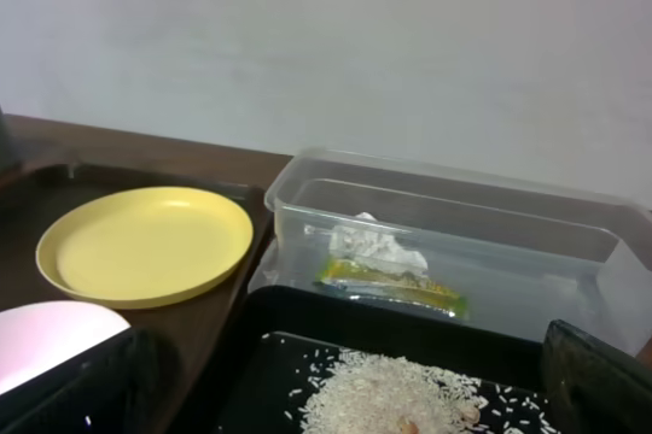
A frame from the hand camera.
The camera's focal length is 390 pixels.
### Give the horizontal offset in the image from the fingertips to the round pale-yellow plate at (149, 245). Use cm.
Approximately 18.9 centimeters to the left.

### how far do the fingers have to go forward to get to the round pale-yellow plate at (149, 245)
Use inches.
Estimated 10.3 inches.

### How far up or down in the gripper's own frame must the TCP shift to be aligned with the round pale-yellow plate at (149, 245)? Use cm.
You'd move 11.4 centimeters down.

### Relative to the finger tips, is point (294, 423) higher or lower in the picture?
Point (294, 423) is lower in the picture.

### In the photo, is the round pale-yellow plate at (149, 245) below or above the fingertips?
The round pale-yellow plate at (149, 245) appears above the fingertips in the photo.

